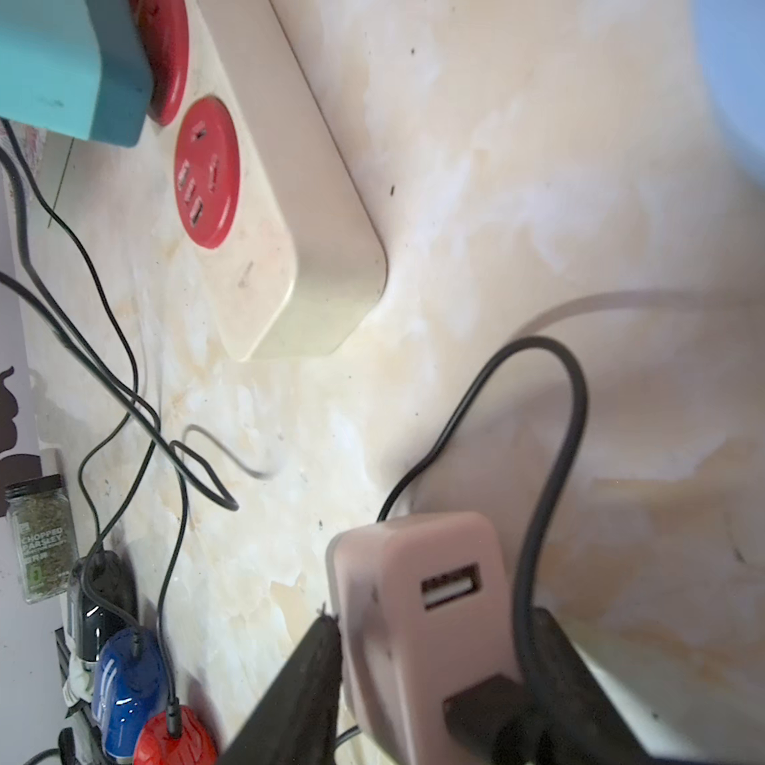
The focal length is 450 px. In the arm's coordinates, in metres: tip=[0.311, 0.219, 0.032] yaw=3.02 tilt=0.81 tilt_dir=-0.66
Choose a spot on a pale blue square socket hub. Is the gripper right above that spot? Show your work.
Pale blue square socket hub: pixel (42, 62)
Where the gripper would land: (434, 641)
Error right in the picture ~ -0.088 m
Error up in the picture ~ 0.122 m
Picture right, in the arm's axes = (cos(yaw), sin(yaw)) = (cos(3.02), sin(3.02)) = (-0.993, 0.121)
Picture up, in the arm's axes = (-sin(yaw), cos(yaw)) = (-0.121, -0.993)
Move = error right * picture right + error up * picture up = -0.088 * (-0.993, 0.121) + 0.122 * (-0.121, -0.993) = (0.073, -0.132) m
Target = tip + move = (0.311, 0.219) + (0.073, -0.132) = (0.384, 0.087) m
Length of the move = sqrt(0.073**2 + (-0.132)**2) = 0.151 m
Lined up (within 0.02 m)? 0.151 >= 0.02, so no
